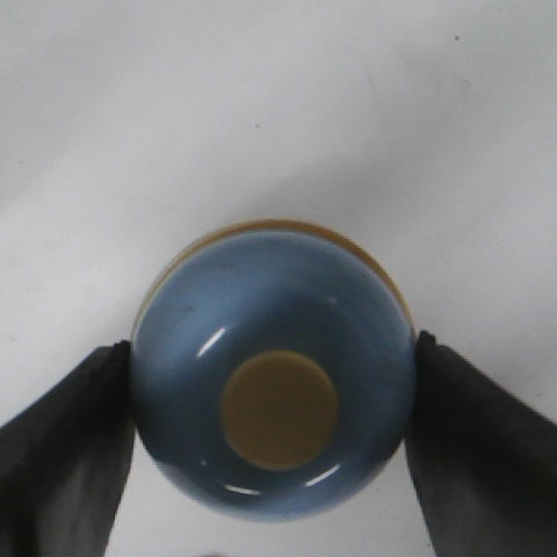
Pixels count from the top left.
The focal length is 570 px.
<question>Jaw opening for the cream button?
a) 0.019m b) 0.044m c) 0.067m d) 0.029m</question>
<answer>a) 0.019m</answer>
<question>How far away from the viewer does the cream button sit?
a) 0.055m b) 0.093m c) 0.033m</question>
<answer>b) 0.093m</answer>
